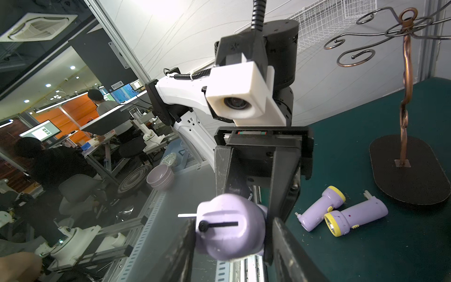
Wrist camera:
Say whether the arm needs to shift left or right to align with the purple flashlight at (x=332, y=199).
=> Pretty sure it's right.
Tell me whether the jaws would still fall short of the purple flashlight at (x=332, y=199) once pushed 0.3 m along their axis.
=> No.
